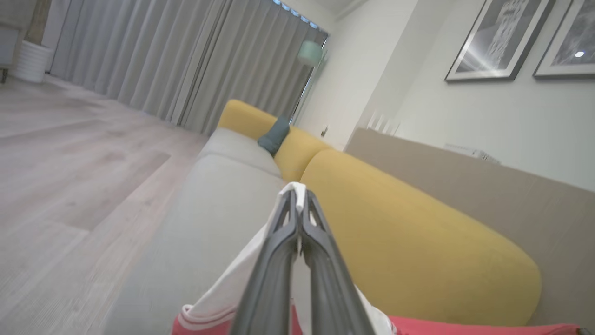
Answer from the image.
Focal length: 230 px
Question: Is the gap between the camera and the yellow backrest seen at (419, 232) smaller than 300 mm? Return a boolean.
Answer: false

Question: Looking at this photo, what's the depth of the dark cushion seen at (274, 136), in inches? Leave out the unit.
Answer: 88.3

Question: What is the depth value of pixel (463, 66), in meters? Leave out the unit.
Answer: 1.336

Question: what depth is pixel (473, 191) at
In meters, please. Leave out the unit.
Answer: 0.821

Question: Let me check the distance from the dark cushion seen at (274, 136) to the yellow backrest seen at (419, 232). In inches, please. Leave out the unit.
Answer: 71.3

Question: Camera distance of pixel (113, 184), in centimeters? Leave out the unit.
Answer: 119.5

